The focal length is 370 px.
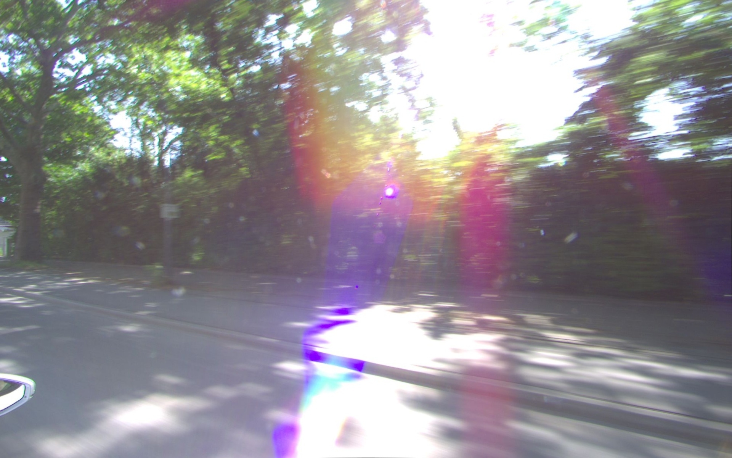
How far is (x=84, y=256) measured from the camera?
22.9 m

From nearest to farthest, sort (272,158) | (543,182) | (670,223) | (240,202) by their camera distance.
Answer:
(670,223)
(543,182)
(272,158)
(240,202)

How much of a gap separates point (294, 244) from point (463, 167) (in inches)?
246

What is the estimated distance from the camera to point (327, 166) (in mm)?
11687

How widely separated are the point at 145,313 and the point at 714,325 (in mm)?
10410

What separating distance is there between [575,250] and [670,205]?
6.39 ft

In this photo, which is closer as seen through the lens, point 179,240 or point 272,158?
point 272,158

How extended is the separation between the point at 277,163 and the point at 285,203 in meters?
1.90

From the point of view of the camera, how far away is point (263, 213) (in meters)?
13.9

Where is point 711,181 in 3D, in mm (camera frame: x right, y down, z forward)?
(7014, -1075, 7615)

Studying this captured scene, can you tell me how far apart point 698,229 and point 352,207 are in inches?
324

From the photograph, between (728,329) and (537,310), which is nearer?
(728,329)

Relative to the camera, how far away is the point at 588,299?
8.39 metres

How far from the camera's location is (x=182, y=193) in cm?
1603

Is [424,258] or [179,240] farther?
[179,240]

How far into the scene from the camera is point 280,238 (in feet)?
46.6

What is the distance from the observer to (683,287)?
25.1ft

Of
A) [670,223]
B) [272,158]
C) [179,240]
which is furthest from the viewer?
[179,240]

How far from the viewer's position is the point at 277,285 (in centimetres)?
1176

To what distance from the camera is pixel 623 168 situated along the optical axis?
8.15 meters

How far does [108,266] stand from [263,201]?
10.7 metres

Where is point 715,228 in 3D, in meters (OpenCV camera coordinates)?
(6.74, -0.14, 7.23)

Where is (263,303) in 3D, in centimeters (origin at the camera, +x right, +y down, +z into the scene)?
(-231, 146, 842)
